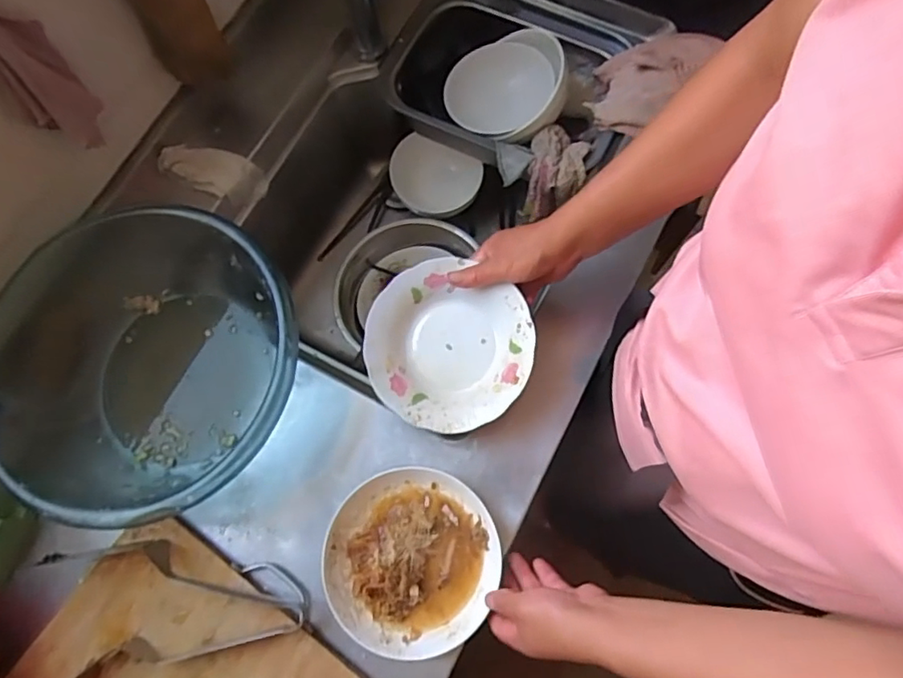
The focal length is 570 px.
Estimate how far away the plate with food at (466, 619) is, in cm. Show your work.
Edge pixels: (411, 466), (411, 660)
Real span ~ 19.3 cm
Span in the image = 660 - 466 = 194 px
Depth = focal length * real span / span in the image = 570 * 19.3 / 194 = 56.7 cm
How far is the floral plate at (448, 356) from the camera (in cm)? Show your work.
Edge pixels: (448, 256), (448, 435)
Real span ~ 18.8 cm
Span in the image = 435 - 256 = 179 px
Depth = focal length * real span / span in the image = 570 * 18.8 / 179 = 59.9 cm
